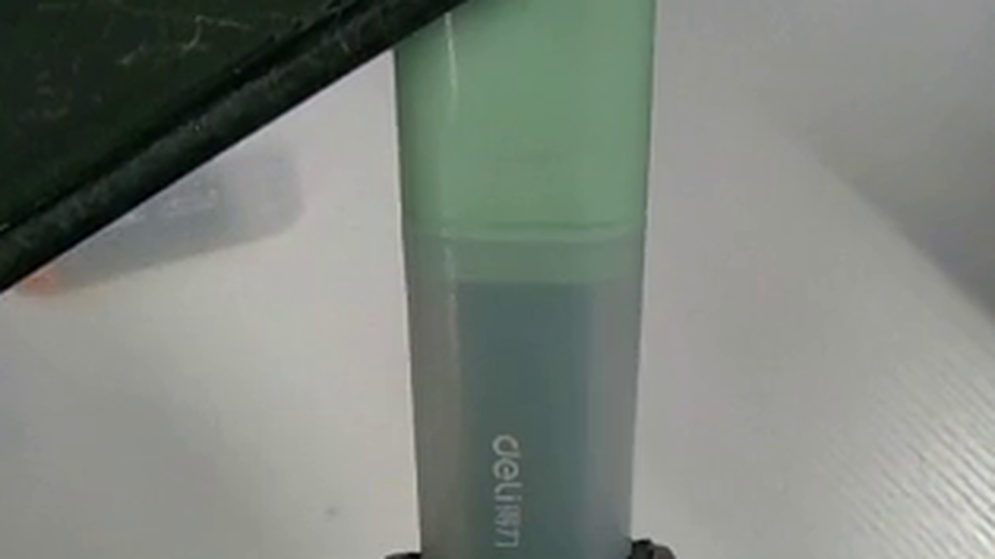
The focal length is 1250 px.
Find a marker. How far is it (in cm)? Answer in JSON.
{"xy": [522, 86], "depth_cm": 11.2}
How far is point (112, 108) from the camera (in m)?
0.097
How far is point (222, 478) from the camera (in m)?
0.351
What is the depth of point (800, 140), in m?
0.356
